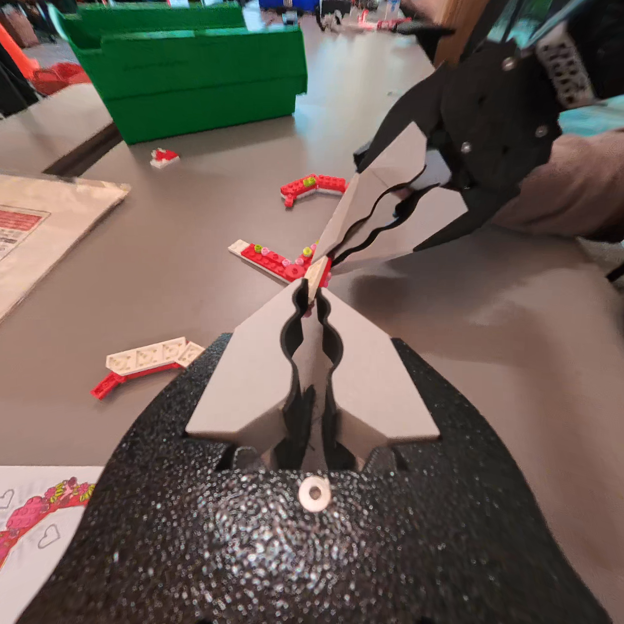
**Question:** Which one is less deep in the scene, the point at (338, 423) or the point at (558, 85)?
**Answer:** point at (338, 423)

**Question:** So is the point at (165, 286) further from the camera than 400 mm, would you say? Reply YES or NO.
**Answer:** NO

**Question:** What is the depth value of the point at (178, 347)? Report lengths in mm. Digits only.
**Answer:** 178

